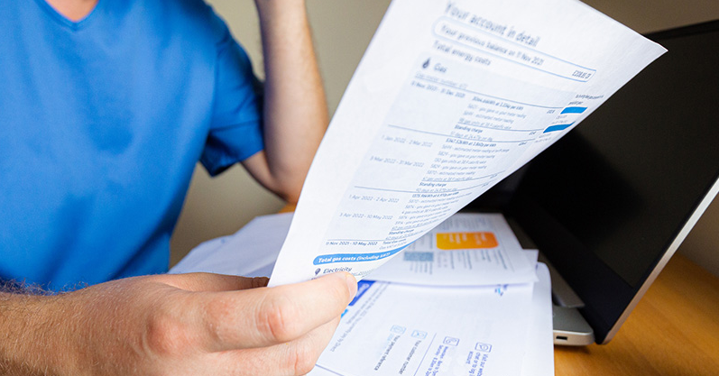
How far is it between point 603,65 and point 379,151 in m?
0.17

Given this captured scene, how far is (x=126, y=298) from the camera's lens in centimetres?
27

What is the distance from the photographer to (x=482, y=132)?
290 mm

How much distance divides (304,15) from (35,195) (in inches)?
18.8

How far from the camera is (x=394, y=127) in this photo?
0.81ft

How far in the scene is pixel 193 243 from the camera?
54.8 inches

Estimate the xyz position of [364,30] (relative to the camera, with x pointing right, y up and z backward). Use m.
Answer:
(0.00, 0.43, -1.29)

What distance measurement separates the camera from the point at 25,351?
28 centimetres

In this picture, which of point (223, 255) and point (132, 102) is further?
point (132, 102)

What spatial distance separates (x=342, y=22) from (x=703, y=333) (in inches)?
41.7

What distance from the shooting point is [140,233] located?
68cm

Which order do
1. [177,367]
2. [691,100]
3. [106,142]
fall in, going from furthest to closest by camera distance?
1. [106,142]
2. [691,100]
3. [177,367]

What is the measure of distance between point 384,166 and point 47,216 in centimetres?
51

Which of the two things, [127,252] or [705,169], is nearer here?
[705,169]

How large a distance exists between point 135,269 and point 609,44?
2.19 feet

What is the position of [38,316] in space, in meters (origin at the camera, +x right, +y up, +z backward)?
(-0.22, -0.09, -0.29)

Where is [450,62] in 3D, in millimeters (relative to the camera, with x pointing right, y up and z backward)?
(44, 62, -239)

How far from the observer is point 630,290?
16.6 inches

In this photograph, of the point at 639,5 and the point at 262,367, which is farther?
the point at 639,5

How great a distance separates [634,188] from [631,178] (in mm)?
17

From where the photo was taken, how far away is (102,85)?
635mm

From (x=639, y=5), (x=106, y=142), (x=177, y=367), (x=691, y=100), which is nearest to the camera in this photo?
(x=177, y=367)

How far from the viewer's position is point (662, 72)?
21.2 inches
